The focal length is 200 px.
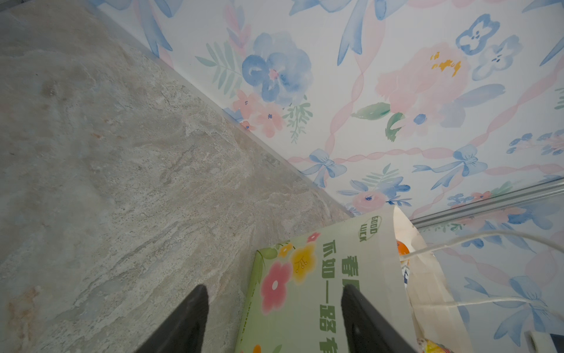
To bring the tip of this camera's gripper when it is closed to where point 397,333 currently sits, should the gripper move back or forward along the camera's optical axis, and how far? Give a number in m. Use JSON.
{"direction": "back", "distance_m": 0.031}

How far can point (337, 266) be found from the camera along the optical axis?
22.1 cm

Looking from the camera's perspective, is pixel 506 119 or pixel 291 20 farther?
pixel 506 119

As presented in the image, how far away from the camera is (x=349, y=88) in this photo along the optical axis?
1.482 ft

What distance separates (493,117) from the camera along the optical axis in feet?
1.57

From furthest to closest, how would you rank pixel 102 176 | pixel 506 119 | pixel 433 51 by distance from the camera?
1. pixel 506 119
2. pixel 433 51
3. pixel 102 176

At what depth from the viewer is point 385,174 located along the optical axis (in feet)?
2.15

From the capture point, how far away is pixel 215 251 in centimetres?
33.5

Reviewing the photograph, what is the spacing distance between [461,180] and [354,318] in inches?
31.87

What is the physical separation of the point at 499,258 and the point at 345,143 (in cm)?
62.4

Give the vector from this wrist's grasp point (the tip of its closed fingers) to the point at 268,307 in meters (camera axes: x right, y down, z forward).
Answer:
(-0.011, 0.112, 0.178)

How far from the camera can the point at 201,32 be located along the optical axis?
0.39 meters

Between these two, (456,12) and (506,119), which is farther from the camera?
(506,119)

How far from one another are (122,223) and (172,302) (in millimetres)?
118

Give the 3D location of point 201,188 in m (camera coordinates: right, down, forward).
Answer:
(-0.140, 0.012, 0.361)

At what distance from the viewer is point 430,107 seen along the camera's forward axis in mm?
473

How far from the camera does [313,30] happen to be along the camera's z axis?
0.37 meters

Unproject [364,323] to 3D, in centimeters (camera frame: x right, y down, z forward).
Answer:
(3.1, 4.7, 7.0)

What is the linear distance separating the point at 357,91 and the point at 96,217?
517 millimetres

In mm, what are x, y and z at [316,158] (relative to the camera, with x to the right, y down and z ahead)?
(121, -66, 619)

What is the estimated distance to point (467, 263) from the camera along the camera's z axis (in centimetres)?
68.6

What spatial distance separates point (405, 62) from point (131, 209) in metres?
0.55

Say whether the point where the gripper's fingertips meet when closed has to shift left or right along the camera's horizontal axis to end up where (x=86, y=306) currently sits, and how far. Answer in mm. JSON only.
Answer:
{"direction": "left", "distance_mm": 205}

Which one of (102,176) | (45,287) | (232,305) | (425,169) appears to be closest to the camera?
(45,287)

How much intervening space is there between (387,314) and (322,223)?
0.46 metres

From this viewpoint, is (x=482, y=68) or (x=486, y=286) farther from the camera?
(x=486, y=286)

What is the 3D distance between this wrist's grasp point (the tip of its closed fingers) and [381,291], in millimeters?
125
